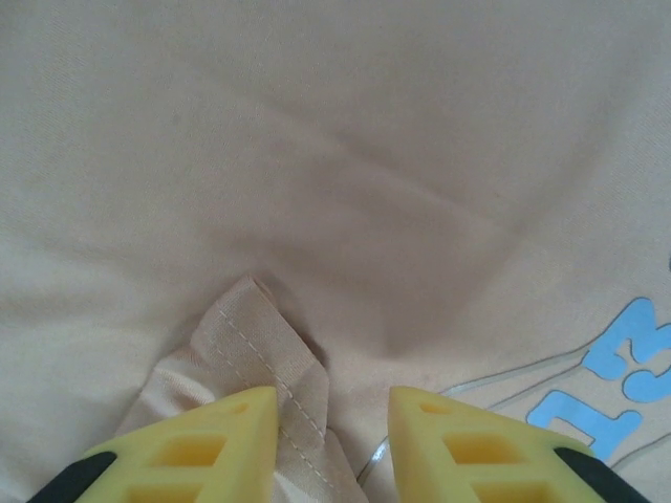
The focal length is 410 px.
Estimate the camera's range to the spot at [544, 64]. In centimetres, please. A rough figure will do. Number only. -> 9
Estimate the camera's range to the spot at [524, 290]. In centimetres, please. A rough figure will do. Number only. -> 10
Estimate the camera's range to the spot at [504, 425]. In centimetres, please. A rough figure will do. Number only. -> 7
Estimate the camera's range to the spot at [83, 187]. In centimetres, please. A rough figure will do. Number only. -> 9
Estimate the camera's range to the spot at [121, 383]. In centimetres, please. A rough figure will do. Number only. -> 11
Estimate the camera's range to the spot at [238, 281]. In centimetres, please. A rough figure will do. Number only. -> 10
